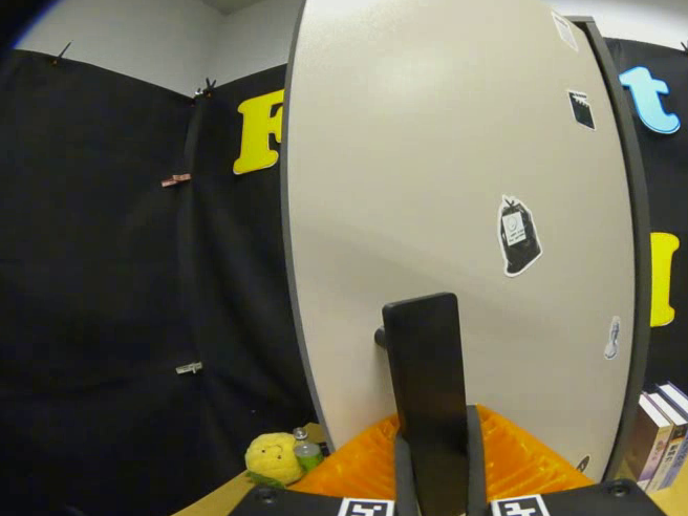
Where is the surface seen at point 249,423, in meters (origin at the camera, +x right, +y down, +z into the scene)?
(-0.345, 0.586, 0.963)

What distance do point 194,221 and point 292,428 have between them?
2.581 feet

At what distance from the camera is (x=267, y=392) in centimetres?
97.3

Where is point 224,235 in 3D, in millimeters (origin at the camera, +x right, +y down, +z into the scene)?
(-364, -76, 996)

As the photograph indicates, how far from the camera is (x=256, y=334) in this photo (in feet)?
3.165

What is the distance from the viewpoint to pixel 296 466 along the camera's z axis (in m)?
0.604

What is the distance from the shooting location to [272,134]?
0.967 m

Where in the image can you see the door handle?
(425, 398)

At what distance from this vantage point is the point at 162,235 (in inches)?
38.12

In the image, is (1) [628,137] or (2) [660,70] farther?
(2) [660,70]

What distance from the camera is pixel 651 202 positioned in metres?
0.652

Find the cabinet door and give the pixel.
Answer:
[435,188]

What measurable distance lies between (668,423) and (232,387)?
1.106 metres

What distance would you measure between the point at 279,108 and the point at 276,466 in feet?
3.518

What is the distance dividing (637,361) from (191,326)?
108.3cm

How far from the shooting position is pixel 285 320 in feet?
3.088

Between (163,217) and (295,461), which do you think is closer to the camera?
(295,461)

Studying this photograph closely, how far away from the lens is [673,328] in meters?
0.641
